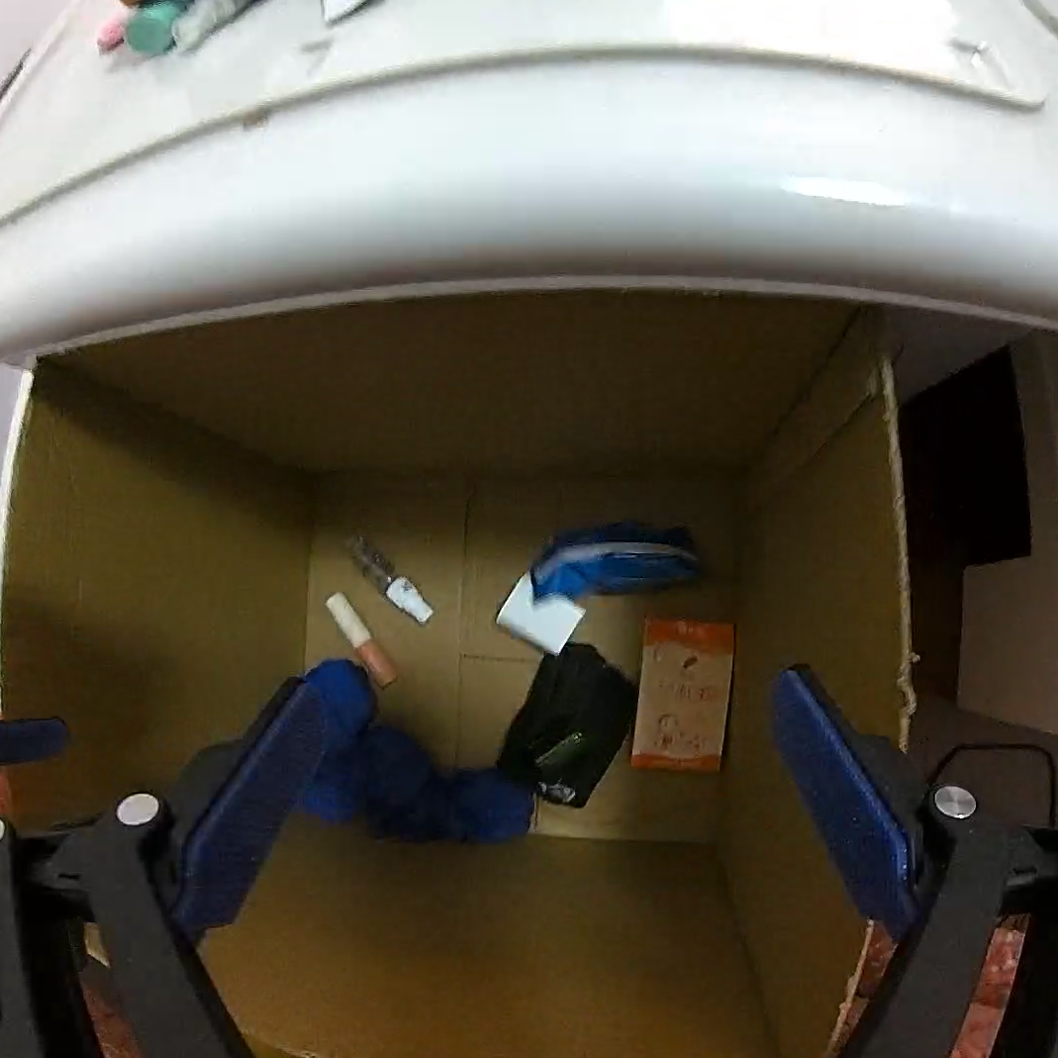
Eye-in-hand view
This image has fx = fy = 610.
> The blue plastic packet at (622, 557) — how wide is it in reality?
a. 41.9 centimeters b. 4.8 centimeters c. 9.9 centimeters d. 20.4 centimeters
b. 4.8 centimeters
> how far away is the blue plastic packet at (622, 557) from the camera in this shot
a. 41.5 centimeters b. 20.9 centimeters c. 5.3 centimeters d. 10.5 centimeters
a. 41.5 centimeters
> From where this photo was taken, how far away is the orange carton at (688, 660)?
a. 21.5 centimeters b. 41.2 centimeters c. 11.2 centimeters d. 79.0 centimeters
b. 41.2 centimeters
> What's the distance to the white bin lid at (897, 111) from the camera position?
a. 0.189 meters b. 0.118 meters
b. 0.118 meters
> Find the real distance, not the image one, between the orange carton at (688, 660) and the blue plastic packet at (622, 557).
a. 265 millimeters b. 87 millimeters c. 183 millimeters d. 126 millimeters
b. 87 millimeters
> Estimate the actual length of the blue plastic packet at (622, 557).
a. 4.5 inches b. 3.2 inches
a. 4.5 inches
